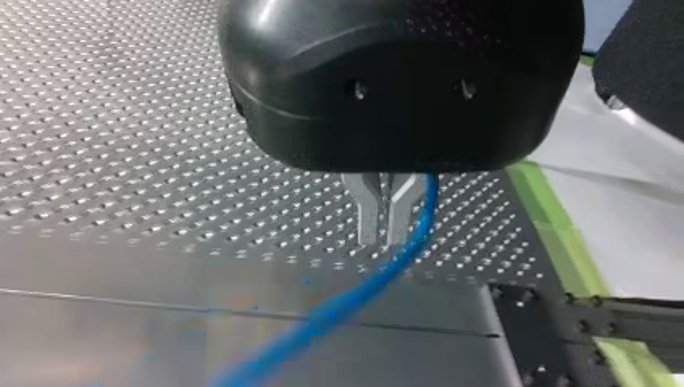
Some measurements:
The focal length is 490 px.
Query: For the log: distance between the surface at (483, 215) and the surface at (81, 337)?
Result: roughly 37.1 cm
Query: What's the camera's distance to the surface at (52, 133)?
Result: roughly 43.7 cm
Query: Is the surface at (81, 337) nearer to the camera than the surface at (621, 133), or the other way round?
Result: the surface at (81, 337)
